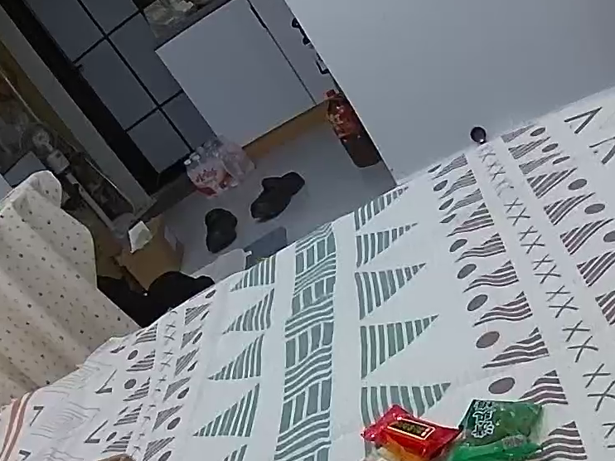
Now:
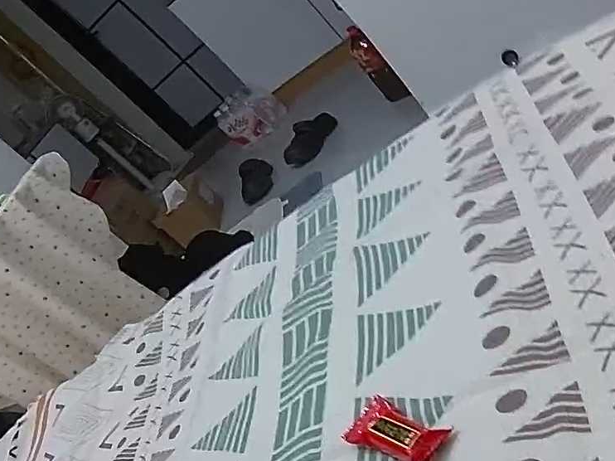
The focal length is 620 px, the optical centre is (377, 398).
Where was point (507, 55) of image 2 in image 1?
[476, 131]
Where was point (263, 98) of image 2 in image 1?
[232, 152]
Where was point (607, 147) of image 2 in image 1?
[580, 202]
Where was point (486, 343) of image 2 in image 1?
[479, 344]
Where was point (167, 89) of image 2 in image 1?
[139, 132]
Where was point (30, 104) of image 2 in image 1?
[5, 128]
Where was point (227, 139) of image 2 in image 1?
[193, 188]
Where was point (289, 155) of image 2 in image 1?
[256, 209]
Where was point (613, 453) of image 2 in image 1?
[587, 417]
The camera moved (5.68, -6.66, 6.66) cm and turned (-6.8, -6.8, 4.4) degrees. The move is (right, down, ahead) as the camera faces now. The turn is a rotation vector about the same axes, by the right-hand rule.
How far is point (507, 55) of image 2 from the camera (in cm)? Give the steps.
Same point in image 1: (476, 131)
Lens distortion: too large to triangulate
Estimated depth ≈ 135.4 cm
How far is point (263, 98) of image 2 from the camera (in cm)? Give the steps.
Same point in image 1: (232, 152)
Lens distortion: too large to triangulate
Estimated depth ≈ 242.9 cm
